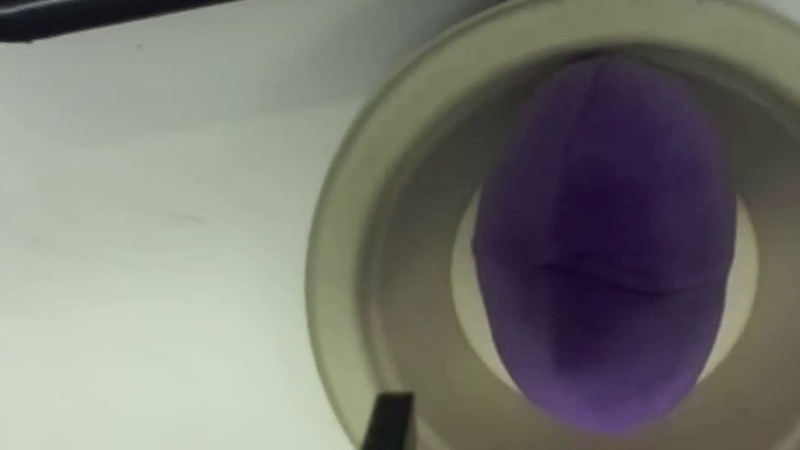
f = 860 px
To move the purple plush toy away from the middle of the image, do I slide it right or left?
Right.
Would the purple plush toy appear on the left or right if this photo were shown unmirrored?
Right.
